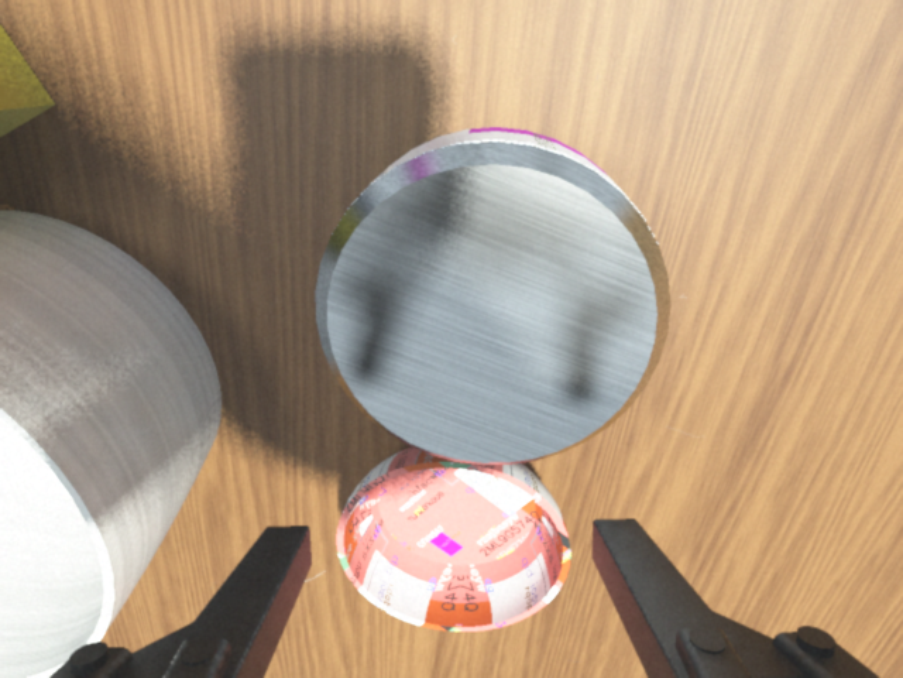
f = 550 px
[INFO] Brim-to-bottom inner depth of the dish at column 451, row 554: 2.0 centimeters
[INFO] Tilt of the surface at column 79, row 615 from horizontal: 87 deg
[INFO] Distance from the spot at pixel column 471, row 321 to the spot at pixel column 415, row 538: 10.9 centimeters
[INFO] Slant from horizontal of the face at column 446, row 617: 85 deg
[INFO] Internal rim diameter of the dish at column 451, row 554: 7.1 centimeters
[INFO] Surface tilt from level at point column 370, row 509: 56 deg
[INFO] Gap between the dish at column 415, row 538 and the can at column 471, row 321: 0.5 centimeters
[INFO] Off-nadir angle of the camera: 27 deg
